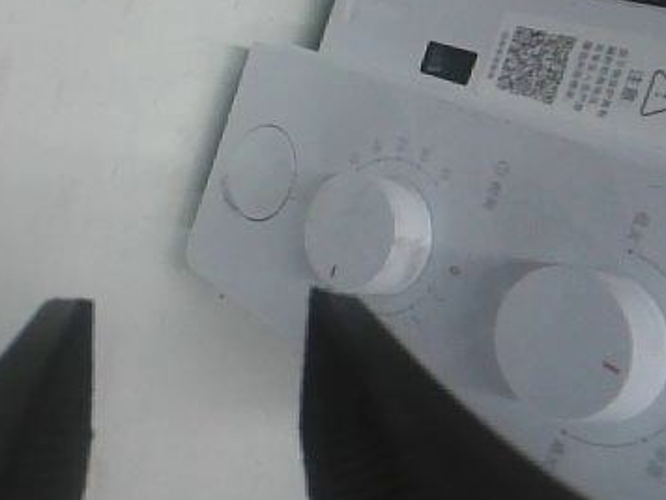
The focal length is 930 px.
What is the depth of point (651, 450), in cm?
22.7
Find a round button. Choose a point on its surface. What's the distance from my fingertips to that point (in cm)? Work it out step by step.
Where the fingertips would meet: pixel (199, 364), depth ≈ 12.0 cm
Round button: pixel (367, 220), depth ≈ 28.7 cm
Forward = object depth − fingertip depth = 28.7 − 12.0 = 16.7 cm
Right of the fingertips ≈ 5.2 cm
Down from the fingertips ≈ -0.1 cm
Straight-line distance = √(forward² + right² + down²) = √(16.7² + 5.2² + (-0.1)²) = 17.5 cm
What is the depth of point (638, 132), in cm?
26.2
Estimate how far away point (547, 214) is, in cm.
25.9
